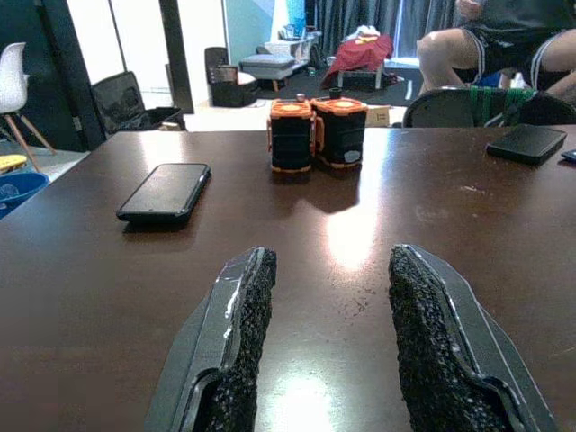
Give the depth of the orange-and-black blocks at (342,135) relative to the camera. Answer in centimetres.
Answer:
51.4
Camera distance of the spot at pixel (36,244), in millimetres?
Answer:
374
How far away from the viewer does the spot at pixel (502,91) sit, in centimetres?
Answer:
84.8
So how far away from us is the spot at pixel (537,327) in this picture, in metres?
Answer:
0.272
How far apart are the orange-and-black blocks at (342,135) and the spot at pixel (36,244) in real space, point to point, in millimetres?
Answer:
382
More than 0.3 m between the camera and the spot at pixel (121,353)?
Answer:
No
